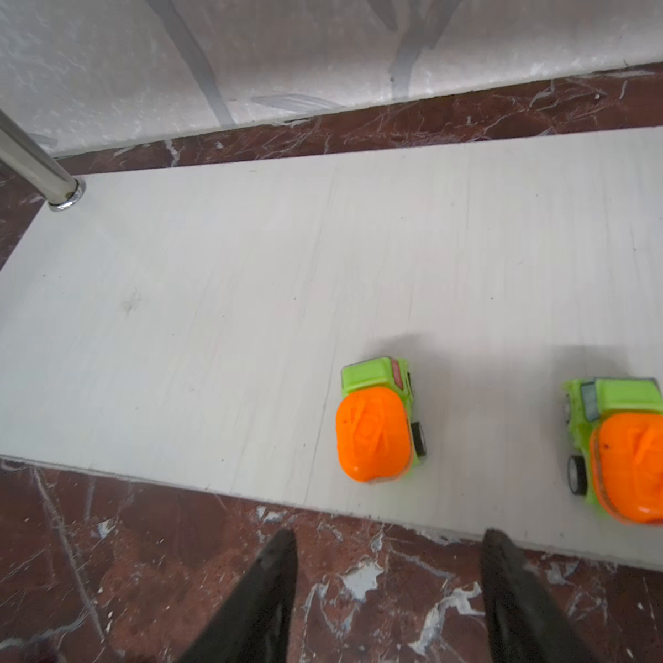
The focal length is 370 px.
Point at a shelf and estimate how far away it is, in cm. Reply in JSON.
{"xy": [212, 298], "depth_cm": 21.6}
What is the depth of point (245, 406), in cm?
18.3
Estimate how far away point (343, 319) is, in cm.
19.2
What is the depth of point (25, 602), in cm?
23.2
